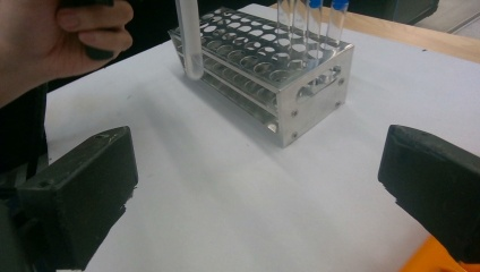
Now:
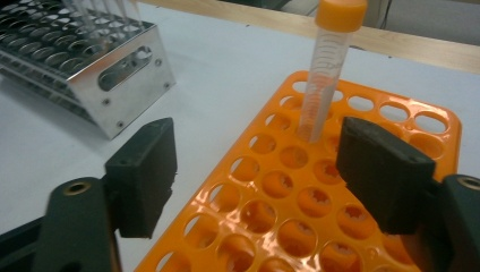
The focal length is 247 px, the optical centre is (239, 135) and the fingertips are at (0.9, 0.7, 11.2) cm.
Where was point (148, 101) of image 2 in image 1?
[320, 117]
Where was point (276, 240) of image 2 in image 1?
out of view
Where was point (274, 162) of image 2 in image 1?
out of view
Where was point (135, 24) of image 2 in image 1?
[333, 43]
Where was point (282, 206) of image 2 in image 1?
out of view
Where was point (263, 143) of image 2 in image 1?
out of view
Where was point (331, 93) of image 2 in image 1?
out of view
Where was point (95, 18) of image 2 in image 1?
[287, 32]
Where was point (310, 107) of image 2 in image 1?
out of view
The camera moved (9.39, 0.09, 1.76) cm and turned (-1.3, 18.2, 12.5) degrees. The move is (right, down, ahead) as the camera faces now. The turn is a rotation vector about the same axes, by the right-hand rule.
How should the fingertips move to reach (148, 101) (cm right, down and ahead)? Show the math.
Match in image 1: (320, 117)
Lens distortion: small
With the camera's turn undone = (320, 117) rotated by (1.3, -18.2, -12.5) degrees = (233, 104)
Disparity in x = 233 − 148 = 85 px
Pixels from centre = 233 − 239 = -6 px
Depth = (focal length × move right − pixels from centre × move ahead) / disparity = (247 × 9.39 − (-6) × 1.76) / 85 = (2319.33 − (-10.56)) / 85 = 2329.89 / 85 = 27.4 cm
Right of the camera = (x − centre x) × depth / focal length = (148 − 239) × 27.4 / 247 = -10.1 cm
Down from the camera = (y − centre y) × depth / focal length = (101 − 135) × 27.4 / 247 = -3.8 cm
Offset = (right, down, depth) − fingertips = (-10.1, -3.8, 27.4) − (0.9, 0.7, 11.2) = (-11.0, -4.5, 16.2) cm
Between the fingers? no
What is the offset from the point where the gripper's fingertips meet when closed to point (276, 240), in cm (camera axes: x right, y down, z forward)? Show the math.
Match in image 1: out of view, so can't triangulate
Estimated depth ≈ 12.3 cm
Right of the camera = (x − centre x) × depth / focal length = (276 − 239) × 12.3 / 247 = 1.8 cm
Down from the camera = (y − centre y) × depth / focal length = (240 − 135) × 12.3 / 247 = 5.2 cm
Offset = (right, down, depth) − fingertips = (1.8, 5.2, 12.3) − (0.9, 0.7, 11.2) = (0.9, 4.5, 1.1) cm
Between the fingers? no
